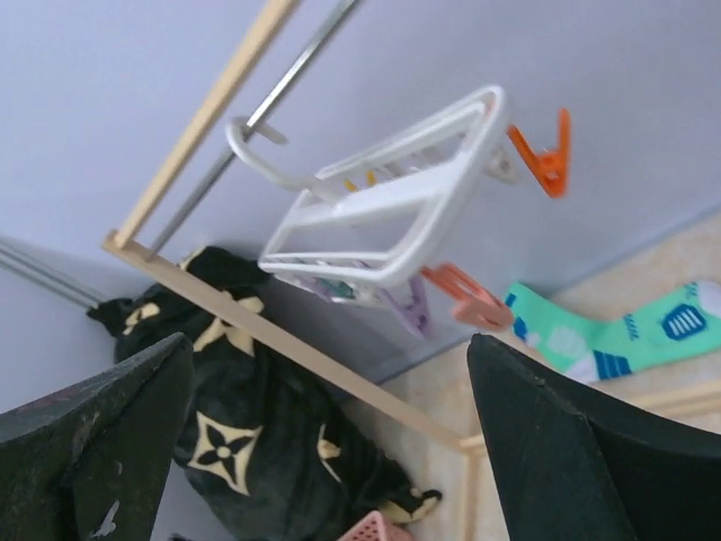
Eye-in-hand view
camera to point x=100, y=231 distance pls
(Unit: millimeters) 849
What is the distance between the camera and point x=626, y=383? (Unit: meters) 0.63
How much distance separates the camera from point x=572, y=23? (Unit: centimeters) 56
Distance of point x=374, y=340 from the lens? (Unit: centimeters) 102
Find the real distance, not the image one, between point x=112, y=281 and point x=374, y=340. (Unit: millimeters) 539
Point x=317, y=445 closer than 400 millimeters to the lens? No.
